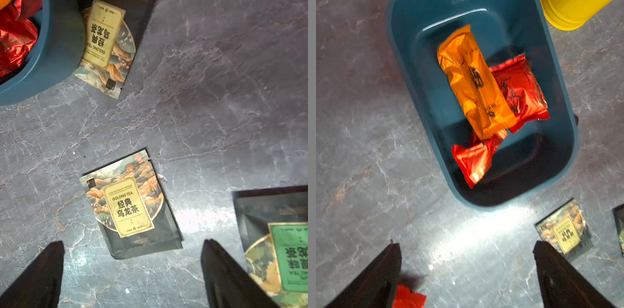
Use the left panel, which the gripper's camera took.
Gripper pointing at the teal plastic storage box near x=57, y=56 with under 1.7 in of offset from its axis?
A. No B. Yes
A

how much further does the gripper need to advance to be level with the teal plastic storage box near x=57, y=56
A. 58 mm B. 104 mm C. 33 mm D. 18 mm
B

